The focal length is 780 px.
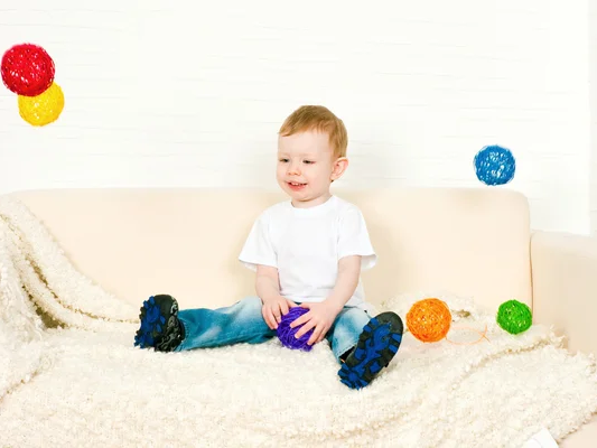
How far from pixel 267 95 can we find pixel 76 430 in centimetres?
136

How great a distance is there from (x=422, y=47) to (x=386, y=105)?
231 millimetres

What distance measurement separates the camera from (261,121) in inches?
100.0

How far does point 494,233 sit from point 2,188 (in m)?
1.54

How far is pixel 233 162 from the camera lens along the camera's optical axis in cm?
254

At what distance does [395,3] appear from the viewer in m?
2.58

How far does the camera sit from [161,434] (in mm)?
1478

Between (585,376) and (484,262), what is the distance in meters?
0.62

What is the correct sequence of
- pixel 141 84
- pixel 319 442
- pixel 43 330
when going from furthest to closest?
pixel 141 84 → pixel 43 330 → pixel 319 442

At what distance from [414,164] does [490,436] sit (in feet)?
4.13

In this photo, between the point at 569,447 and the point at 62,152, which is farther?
the point at 62,152

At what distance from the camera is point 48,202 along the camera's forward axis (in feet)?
7.07

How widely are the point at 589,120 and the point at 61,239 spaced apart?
175 centimetres

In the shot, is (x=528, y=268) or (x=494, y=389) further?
(x=528, y=268)

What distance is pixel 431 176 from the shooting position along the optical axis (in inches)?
102

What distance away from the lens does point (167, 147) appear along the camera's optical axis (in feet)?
8.31

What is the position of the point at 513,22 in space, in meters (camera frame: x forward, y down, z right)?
(2.61, -0.68, 0.72)

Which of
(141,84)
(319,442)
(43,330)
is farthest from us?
(141,84)

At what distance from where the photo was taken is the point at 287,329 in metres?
1.74

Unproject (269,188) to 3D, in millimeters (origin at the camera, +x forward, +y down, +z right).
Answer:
(2424, -110, -90)

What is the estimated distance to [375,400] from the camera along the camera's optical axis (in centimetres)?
146

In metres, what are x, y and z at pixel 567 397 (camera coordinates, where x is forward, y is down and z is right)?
(1.52, 0.34, 0.53)

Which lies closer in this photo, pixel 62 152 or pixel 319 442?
pixel 319 442
